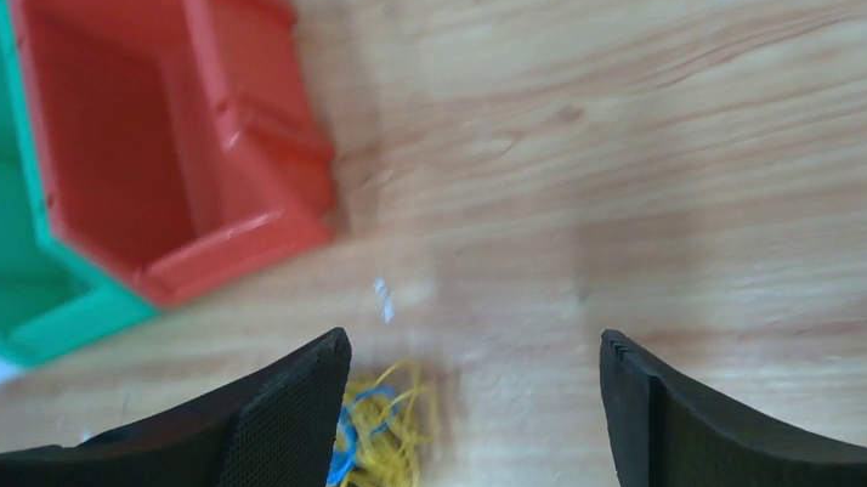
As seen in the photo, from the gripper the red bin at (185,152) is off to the left.
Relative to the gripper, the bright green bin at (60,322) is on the left.
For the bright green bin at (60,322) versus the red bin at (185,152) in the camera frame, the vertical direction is down.
